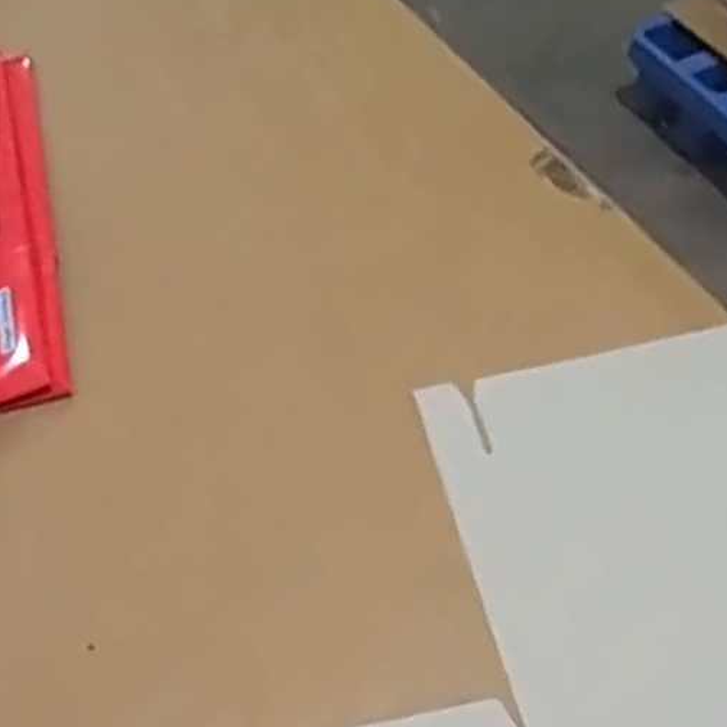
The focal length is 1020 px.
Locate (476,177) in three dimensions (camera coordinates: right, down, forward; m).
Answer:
(0.072, -0.119, 0.694)

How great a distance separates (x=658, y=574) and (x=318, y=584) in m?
0.202

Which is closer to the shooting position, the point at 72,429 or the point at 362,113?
the point at 72,429

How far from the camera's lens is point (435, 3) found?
216.8 centimetres

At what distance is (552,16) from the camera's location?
6.434 ft

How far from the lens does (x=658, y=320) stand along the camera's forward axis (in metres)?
0.625

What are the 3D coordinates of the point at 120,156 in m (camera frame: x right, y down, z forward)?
(-0.169, -0.142, 0.723)

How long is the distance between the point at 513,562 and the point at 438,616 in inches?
4.66

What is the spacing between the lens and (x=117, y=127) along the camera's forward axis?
742mm

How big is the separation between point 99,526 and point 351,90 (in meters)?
0.358

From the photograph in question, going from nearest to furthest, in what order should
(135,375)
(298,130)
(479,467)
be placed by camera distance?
(479,467)
(135,375)
(298,130)

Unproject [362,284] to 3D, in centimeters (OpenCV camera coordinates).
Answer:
(-0.2, -4.9, 65.9)

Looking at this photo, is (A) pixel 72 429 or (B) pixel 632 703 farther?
(A) pixel 72 429

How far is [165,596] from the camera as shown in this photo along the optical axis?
0.579 metres

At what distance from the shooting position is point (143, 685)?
0.546 m

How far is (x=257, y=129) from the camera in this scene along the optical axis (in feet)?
2.387

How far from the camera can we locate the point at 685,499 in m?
0.554

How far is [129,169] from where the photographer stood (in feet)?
2.348

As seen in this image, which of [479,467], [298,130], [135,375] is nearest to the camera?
[479,467]

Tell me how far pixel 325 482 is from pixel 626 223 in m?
0.249

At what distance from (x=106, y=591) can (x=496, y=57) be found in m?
1.620

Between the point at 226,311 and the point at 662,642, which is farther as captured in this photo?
the point at 226,311

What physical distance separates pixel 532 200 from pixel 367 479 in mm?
208
